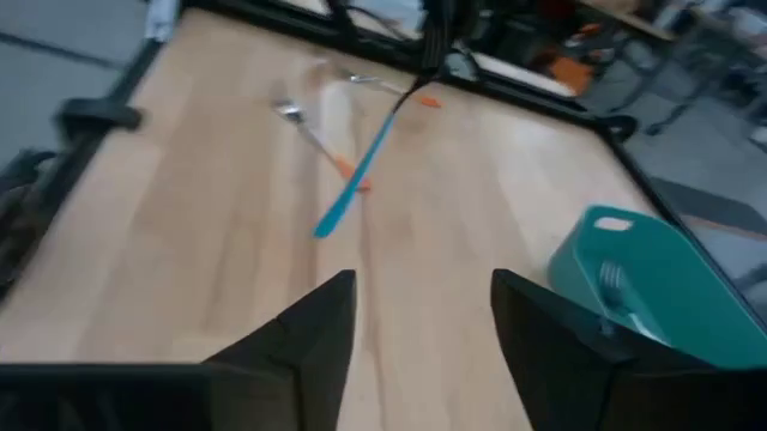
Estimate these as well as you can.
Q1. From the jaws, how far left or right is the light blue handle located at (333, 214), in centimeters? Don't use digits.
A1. Six centimetres to the left

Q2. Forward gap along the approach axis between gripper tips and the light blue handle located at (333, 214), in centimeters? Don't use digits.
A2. Twenty-five centimetres

